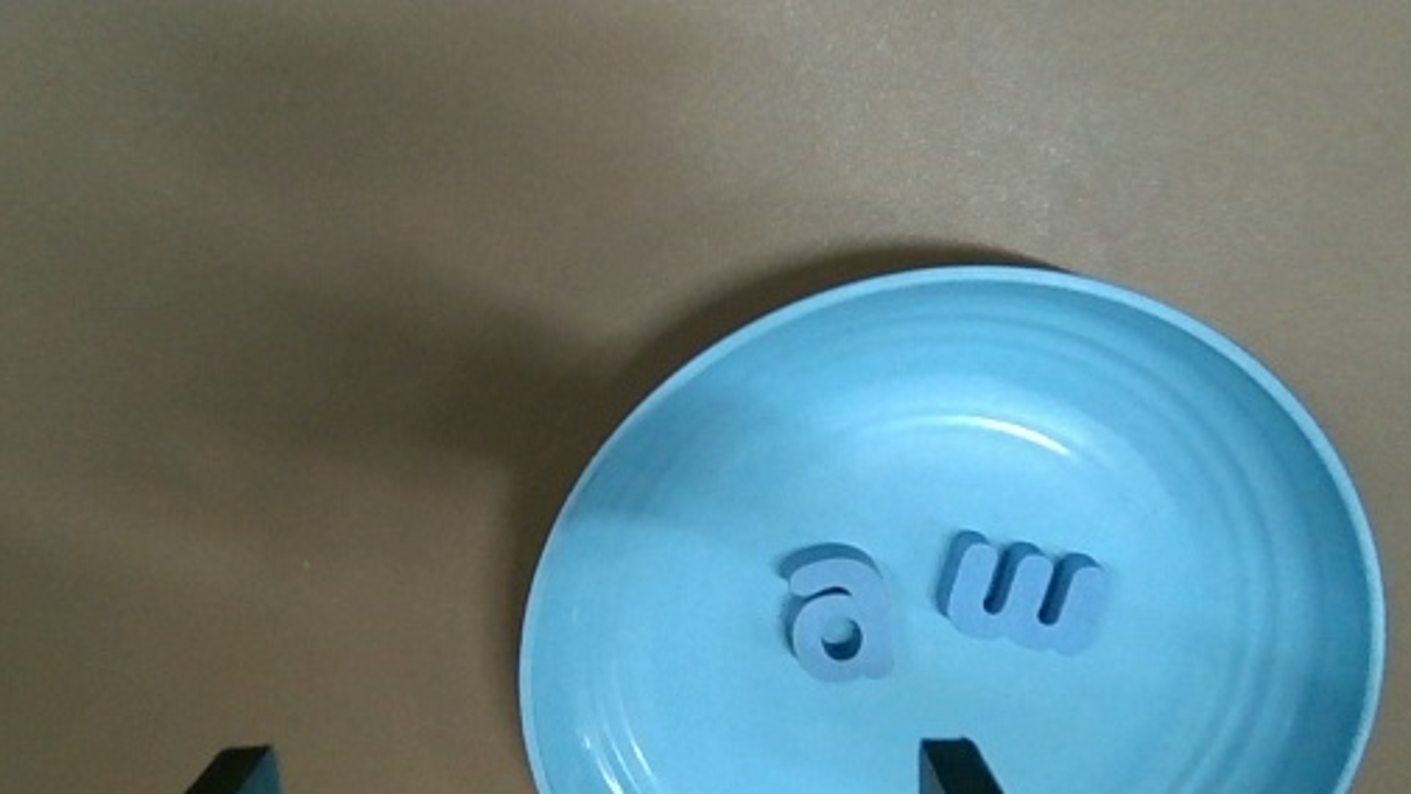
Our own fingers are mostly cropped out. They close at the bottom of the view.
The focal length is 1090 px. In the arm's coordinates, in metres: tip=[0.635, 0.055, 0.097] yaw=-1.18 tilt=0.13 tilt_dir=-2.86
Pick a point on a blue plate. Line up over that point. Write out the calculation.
Blue plate: at (669, 529)
Where the gripper would land: (627, 535)
Gap right in the image: about 0.009 m
Gap up in the image: about -0.001 m
Image right, in the arm's axes = (cos(yaw), sin(yaw)) = (cos(-1.18), sin(-1.18)) = (0.381, -0.925)
Image up, in the arm's axes = (-sin(yaw), cos(yaw)) = (0.925, 0.381)
Move = gap right * image right + gap up * image up = 0.009 * (0.381, -0.925) + (-0.001) * (0.925, 0.381) = (0.003, -0.009) m
Target = tip + move = (0.635, 0.055) + (0.003, -0.009) = (0.638, 0.046) m
Distance to move = sqrt(0.003^2 + (-0.009)^2) = 0.009 m
Lined up already (within 0.02 m)? 0.009 < 0.02, so yes
